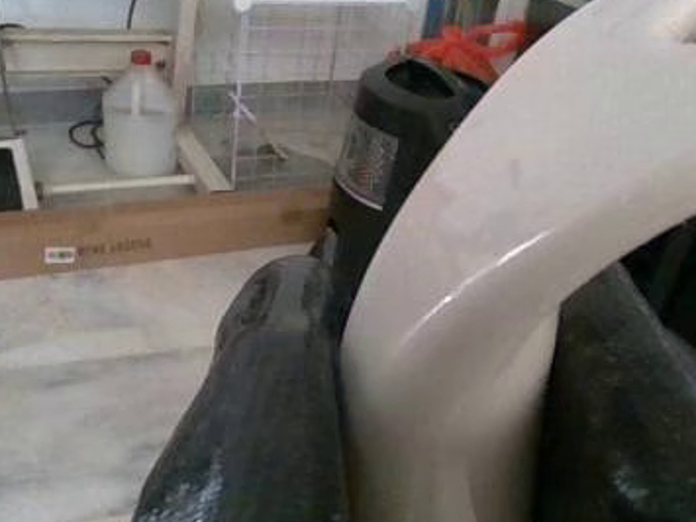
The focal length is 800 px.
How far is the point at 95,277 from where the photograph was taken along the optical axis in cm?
132.4

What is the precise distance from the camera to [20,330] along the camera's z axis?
1.174 m

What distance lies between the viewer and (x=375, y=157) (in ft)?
3.841

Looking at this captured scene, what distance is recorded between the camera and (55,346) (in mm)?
1156

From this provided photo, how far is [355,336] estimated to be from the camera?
70 millimetres

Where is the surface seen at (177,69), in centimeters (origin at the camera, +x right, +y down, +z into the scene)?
(-35.5, -39.6, 163.0)

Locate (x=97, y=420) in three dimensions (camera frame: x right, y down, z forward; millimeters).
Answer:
(-342, 216, 1040)

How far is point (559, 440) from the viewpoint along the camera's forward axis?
6.7cm

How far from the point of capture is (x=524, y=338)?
0.062m

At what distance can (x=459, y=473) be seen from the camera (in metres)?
0.070

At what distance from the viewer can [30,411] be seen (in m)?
1.037

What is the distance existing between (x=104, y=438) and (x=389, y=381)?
1.026 meters

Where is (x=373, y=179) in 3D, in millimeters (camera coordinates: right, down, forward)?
(37, -122, 1177)

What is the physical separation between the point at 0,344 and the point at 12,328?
0.130ft
